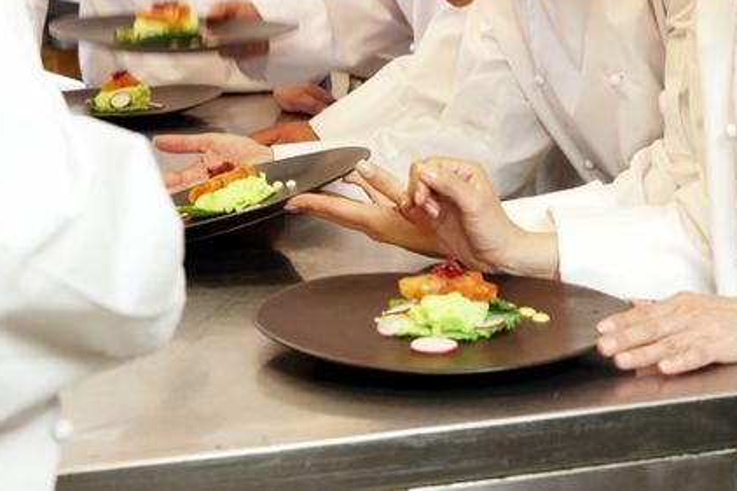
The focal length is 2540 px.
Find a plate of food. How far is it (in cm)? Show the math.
Pixel: (437, 320)
Opposite edges: (255, 320), (622, 310)
Apparent span = sqrt((622 - 255)**2 + (320 - 310)**2) = 367 px
True span ~ 30.0 cm
Distance = focal length * true span / apparent span = 2540 * 30.0 / 367 = 207.6 cm
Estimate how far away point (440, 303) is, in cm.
206.9
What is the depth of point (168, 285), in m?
1.618
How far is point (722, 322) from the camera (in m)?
2.086
